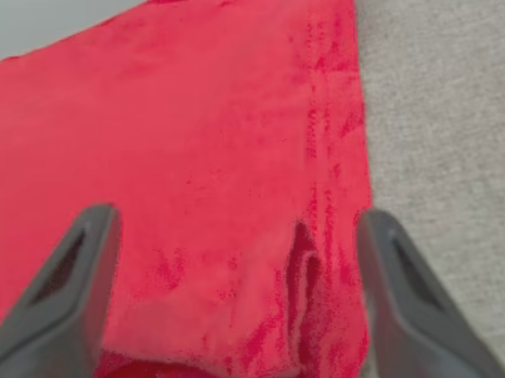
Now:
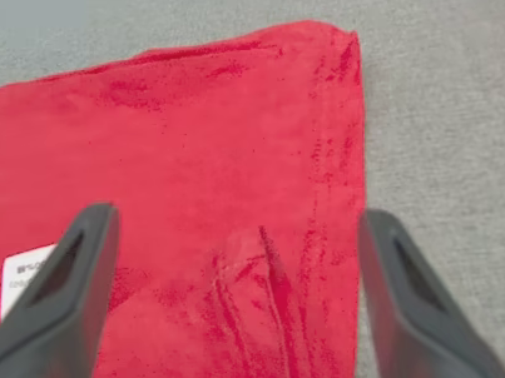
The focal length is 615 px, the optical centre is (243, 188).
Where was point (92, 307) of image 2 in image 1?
on the gripper
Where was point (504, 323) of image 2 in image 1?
out of view
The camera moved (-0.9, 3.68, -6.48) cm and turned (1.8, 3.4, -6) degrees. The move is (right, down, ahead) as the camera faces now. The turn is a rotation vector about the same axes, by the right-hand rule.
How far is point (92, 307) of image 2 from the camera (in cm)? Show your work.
In image 1: it moves with the camera, so can't triangulate
Estimated depth ≈ 8.9 cm
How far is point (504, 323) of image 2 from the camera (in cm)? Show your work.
In image 1: out of view, so can't triangulate
Estimated depth ≈ 16.9 cm
